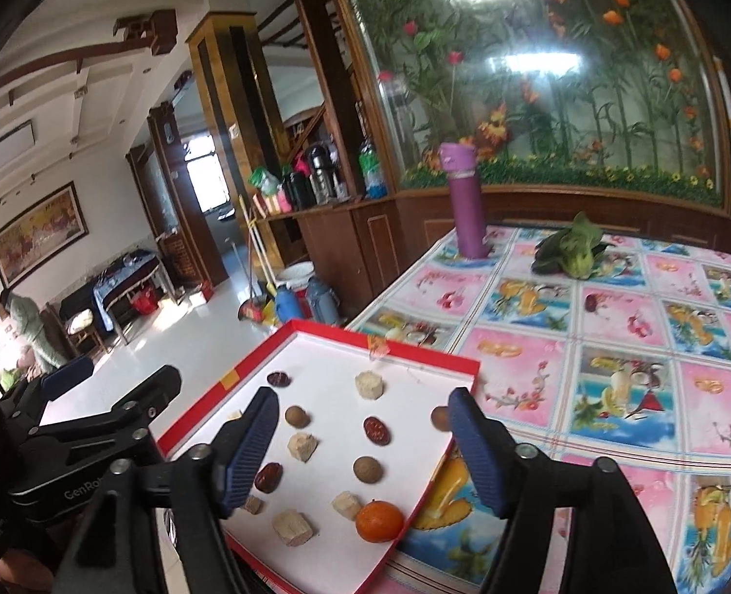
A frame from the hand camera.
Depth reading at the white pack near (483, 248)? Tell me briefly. The camera can't see the white pack from here.
Give a pixel on the orange, and its distance along the optical axis in mm. (380, 521), 157 mm
Work out how far the leafy green vegetable is from the camera's viewpoint. Answer in a sentence. The leafy green vegetable has a depth from the camera of 383 mm.
